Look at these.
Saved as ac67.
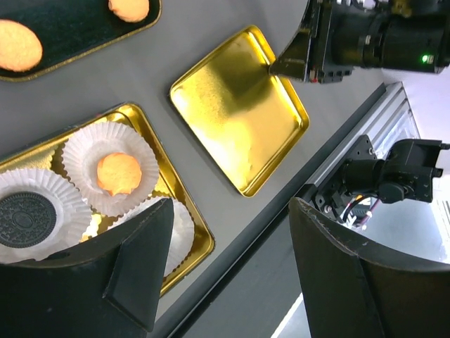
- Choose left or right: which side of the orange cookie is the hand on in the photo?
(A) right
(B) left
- A
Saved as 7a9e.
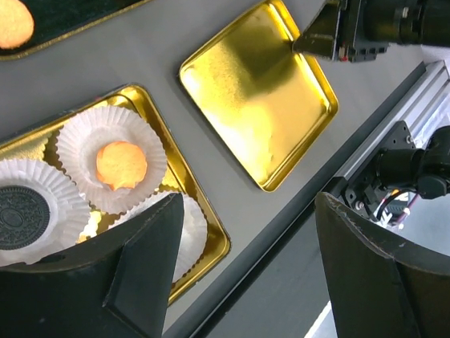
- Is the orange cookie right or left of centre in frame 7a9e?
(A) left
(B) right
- A
